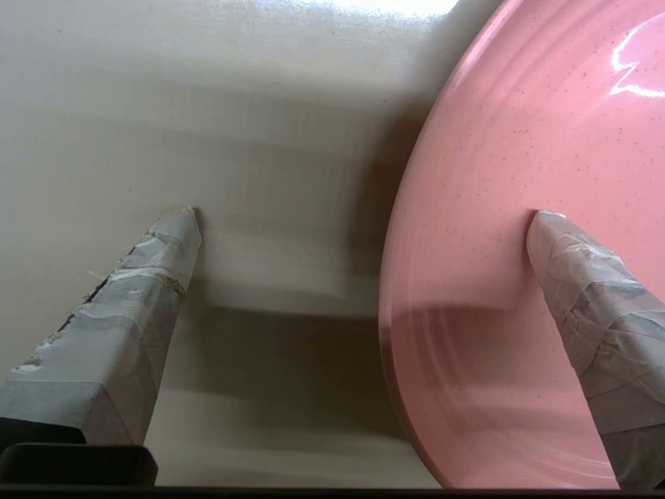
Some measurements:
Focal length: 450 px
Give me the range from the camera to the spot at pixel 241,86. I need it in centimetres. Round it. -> 11 centimetres
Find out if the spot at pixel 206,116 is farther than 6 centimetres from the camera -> yes
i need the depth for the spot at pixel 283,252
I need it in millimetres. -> 132 millimetres
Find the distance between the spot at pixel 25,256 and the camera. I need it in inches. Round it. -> 5 inches
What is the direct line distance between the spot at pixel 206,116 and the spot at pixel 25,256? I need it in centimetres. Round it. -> 6 centimetres
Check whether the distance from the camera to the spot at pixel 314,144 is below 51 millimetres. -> no
